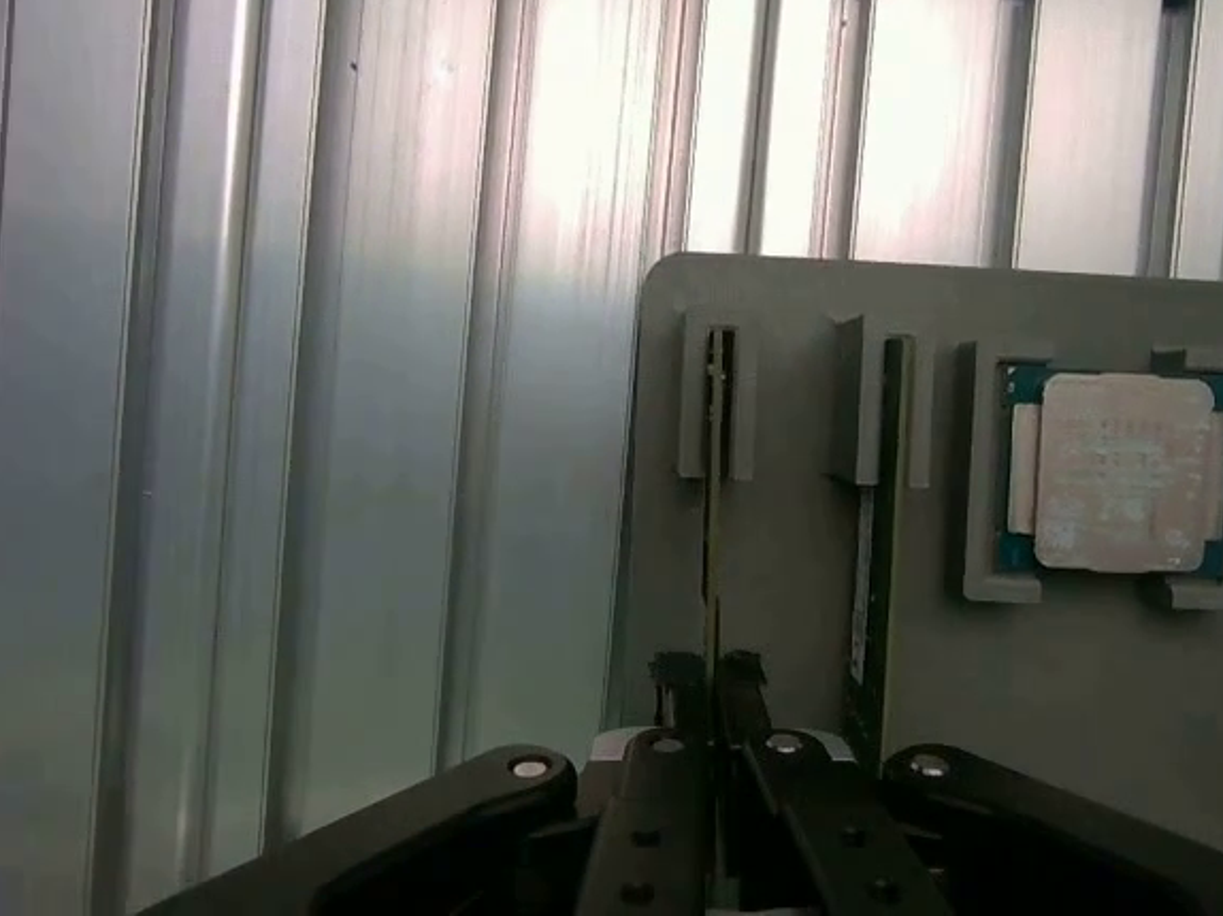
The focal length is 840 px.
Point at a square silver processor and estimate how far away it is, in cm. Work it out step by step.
Position in the image: (1119, 459)
Opposite edges: (1112, 572), (1123, 377)
Size in the image = sqrt((1123 - 1112)^2 + (572 - 377)^2) = 195 px
Physical size ≈ 4.2 cm
Depth = focal length * physical size / size in the image = 840 * 4.2 / 195 = 18.1 cm
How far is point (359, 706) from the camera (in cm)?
19.3
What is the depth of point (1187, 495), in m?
0.179
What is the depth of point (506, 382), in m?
0.194
